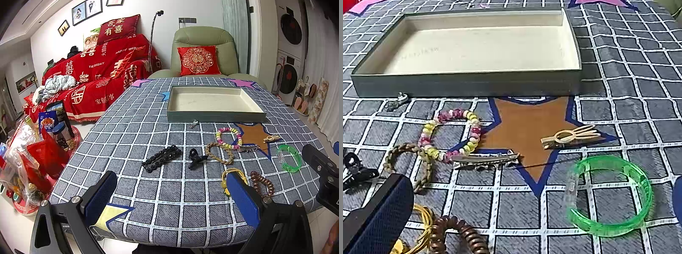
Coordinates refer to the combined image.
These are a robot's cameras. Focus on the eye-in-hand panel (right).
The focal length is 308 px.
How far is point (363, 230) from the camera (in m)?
0.069
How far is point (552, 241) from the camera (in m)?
0.213
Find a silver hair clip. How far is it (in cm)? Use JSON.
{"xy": [485, 160], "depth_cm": 27.4}
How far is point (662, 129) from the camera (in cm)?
31.3
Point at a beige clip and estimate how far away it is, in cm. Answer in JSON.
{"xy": [572, 136], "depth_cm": 29.3}
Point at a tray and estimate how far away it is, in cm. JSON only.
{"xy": [470, 48], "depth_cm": 46.2}
